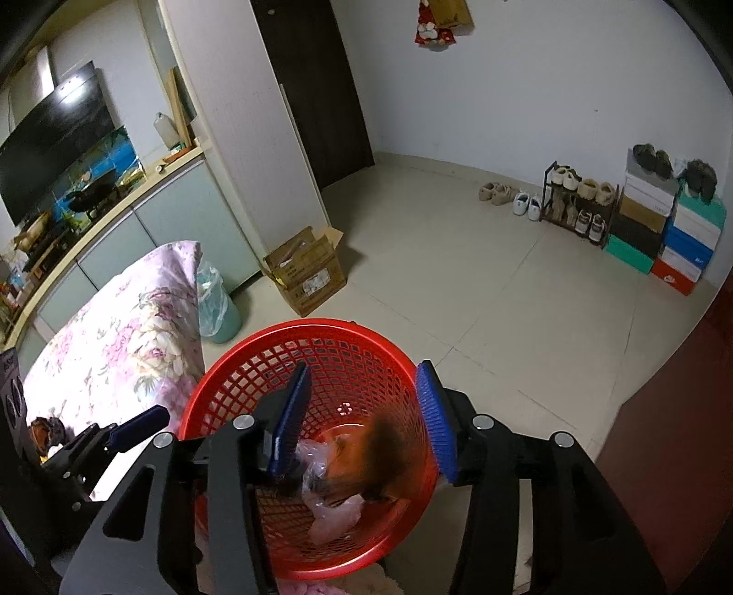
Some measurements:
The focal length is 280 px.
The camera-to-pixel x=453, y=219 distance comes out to 1421 mm.
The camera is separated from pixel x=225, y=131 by 752 mm.
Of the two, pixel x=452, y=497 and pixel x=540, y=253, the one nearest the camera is pixel x=452, y=497.
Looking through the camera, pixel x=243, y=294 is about 1377 mm away.
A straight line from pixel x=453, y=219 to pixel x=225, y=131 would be 1173 mm long.
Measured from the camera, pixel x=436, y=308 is 1052 mm away.
